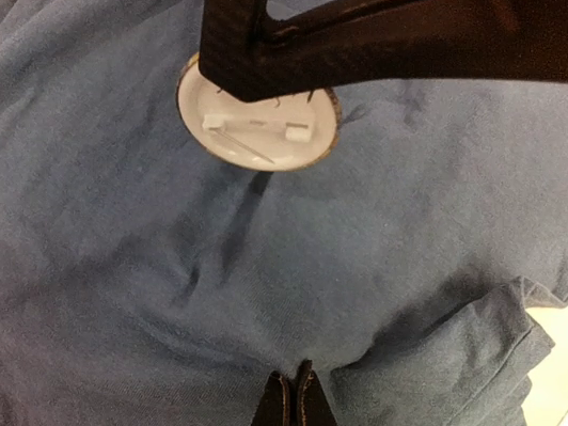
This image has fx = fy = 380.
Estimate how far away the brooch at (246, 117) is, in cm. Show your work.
Real span: about 4.2 cm
Endpoints: (177, 99), (335, 141)
Apparent span = sqrt((335 - 177)^2 + (141 - 99)^2) = 163 px
Depth = focal length * real span / apparent span = 380 * 4.2 / 163 = 9.8 cm
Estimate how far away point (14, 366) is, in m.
0.122
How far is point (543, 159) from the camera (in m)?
0.159
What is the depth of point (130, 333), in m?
0.130
